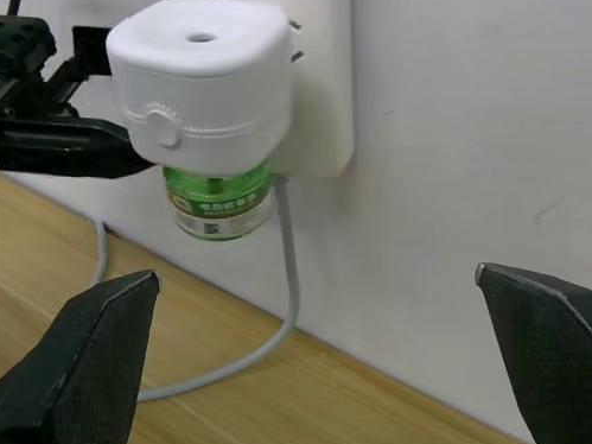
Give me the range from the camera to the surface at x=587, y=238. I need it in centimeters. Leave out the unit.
21.0
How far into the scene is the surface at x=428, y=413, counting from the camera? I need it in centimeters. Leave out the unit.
32.9
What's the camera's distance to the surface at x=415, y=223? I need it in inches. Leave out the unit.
10.1
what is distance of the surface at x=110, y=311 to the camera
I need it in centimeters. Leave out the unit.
7.7
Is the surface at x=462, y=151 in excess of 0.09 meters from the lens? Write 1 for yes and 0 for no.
1
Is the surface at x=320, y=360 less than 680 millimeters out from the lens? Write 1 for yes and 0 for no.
1
